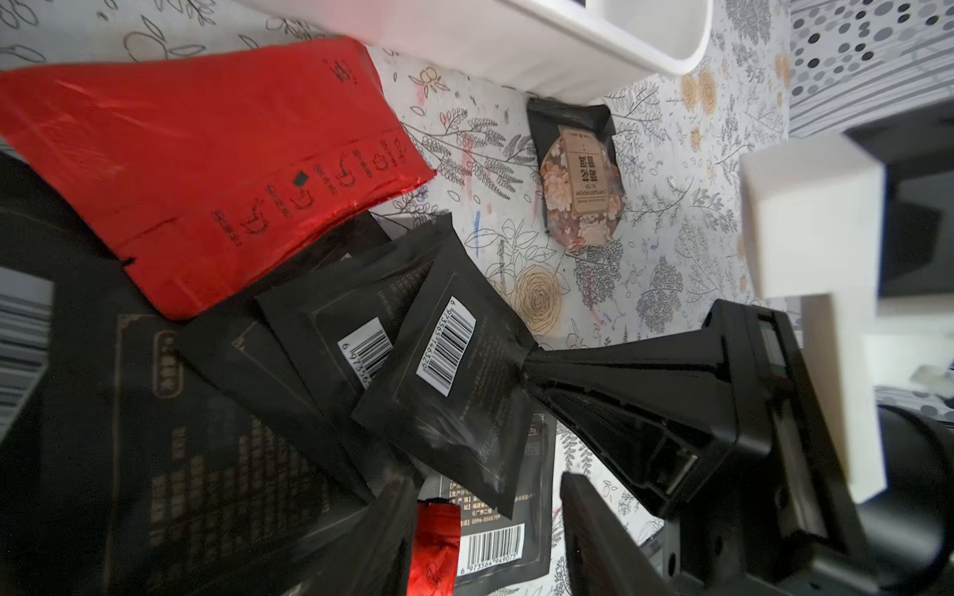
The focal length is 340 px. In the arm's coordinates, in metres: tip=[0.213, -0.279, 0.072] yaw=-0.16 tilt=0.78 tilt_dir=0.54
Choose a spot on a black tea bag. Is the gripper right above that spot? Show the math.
Black tea bag: pixel (445, 402)
Spot straight below the gripper: (433, 453)
Gap right in the image ≈ 0.008 m
Gap up in the image ≈ 0.015 m
Image right, in the arm's axes = (cos(yaw), sin(yaw)) = (cos(-0.16), sin(-0.16)) = (0.987, -0.159)
Image up, in the arm's axes = (-sin(yaw), cos(yaw)) = (0.159, 0.987)
Move = gap right × image right + gap up × image up = 0.008 × (0.987, -0.159) + 0.015 × (0.159, 0.987) = (0.010, 0.014) m
Goal = tip + move = (0.213, -0.279) + (0.010, 0.014) = (0.223, -0.265) m
Distance to move = √(0.010² + 0.014²) = 0.017 m
Lined up (within 0.02 m)? 0.017 < 0.02, so yes
